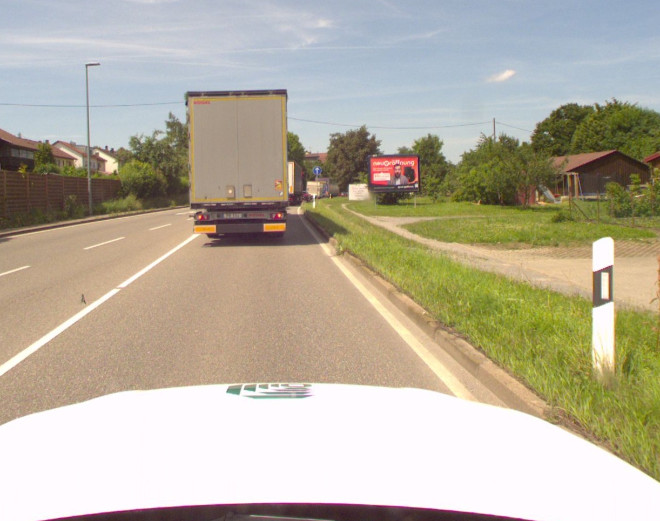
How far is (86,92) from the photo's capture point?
83.3ft

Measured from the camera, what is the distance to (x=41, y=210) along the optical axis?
2111 centimetres

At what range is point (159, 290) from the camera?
7699mm

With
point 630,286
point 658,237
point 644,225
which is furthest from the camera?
point 644,225

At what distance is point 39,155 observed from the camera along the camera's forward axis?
6453 cm

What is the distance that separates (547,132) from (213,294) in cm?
8013

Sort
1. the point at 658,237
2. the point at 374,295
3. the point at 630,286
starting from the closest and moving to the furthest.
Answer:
the point at 374,295
the point at 630,286
the point at 658,237

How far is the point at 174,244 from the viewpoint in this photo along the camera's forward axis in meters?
14.1

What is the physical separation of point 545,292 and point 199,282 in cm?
576

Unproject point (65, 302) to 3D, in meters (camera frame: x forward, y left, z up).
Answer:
(6.87, 3.63, -0.58)

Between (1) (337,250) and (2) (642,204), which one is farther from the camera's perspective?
(2) (642,204)

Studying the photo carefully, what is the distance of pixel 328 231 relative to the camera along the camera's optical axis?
15183 millimetres

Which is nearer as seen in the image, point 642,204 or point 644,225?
point 644,225

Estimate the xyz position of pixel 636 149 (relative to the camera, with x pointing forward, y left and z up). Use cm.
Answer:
(5738, -3083, 1150)

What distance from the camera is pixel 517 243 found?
54.4 feet

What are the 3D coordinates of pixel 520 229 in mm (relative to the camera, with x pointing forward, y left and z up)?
(19471, -6492, 1183)

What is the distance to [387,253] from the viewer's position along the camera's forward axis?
9802 millimetres

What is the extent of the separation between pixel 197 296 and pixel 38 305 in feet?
6.86

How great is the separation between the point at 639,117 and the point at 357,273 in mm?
65900

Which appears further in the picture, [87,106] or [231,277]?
[87,106]

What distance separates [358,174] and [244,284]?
5545 centimetres

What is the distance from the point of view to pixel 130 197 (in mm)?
32454

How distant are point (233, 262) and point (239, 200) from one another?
3150 millimetres
